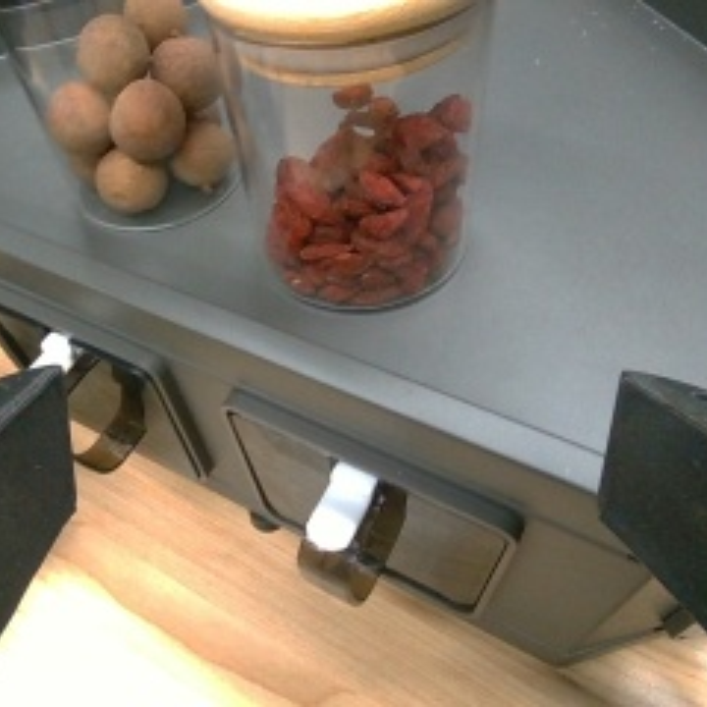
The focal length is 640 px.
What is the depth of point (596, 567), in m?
0.148
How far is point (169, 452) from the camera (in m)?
0.257
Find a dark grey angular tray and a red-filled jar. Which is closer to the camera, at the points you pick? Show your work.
Dark grey angular tray: pixel (684, 254), depth ≈ 18.0 cm
Red-filled jar: pixel (352, 72), depth ≈ 12.6 cm
Comparison: 12.6 < 18.0
Closer: red-filled jar
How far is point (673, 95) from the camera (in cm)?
22.2
